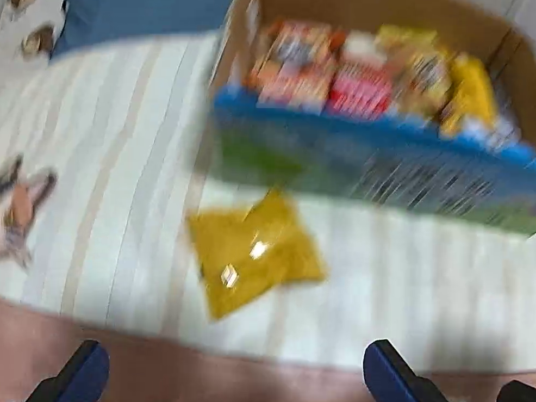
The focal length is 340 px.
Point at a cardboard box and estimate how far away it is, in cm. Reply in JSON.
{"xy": [387, 160], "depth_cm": 18.8}
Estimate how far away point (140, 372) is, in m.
0.233
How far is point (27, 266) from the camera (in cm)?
24.9
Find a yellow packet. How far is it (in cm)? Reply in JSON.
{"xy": [251, 251], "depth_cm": 23.6}
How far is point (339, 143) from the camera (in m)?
0.184
